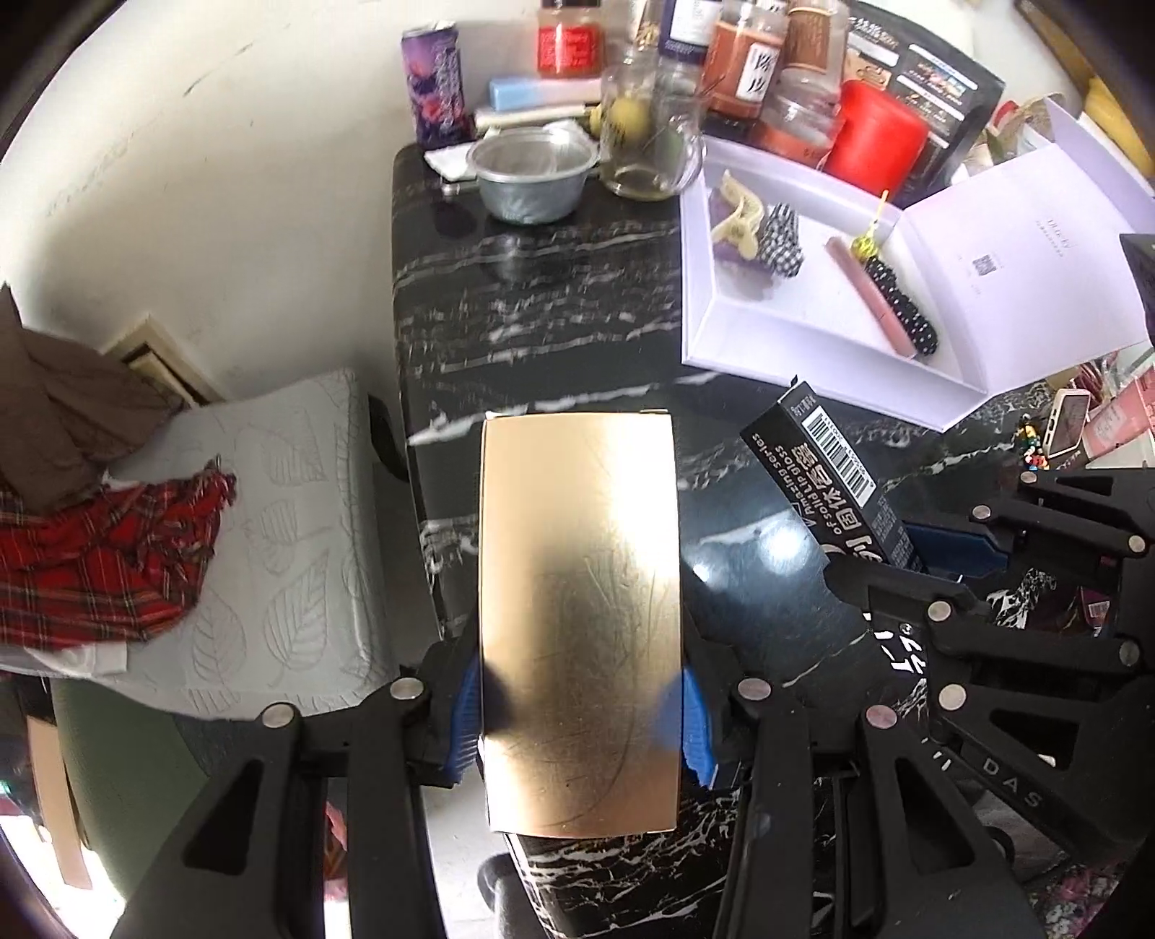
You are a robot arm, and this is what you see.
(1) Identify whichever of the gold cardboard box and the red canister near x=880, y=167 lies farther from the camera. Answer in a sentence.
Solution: The red canister is further away.
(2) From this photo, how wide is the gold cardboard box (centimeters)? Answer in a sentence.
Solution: It's about 4.3 centimetres across.
